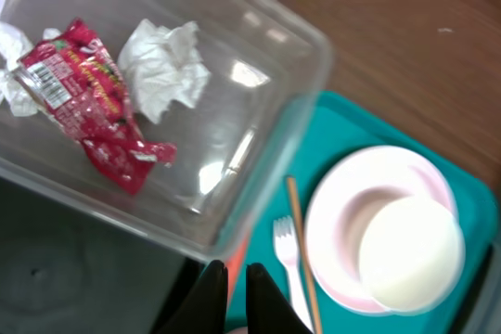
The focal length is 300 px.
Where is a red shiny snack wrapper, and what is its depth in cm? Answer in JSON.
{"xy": [68, 73], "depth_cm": 22.8}
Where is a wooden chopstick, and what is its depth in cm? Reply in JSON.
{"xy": [290, 182], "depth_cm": 32.2}
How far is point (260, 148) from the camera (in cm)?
31.2
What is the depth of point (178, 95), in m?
0.265
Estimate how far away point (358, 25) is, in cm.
33.2
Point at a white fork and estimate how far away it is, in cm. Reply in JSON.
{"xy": [285, 232], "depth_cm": 32.3}
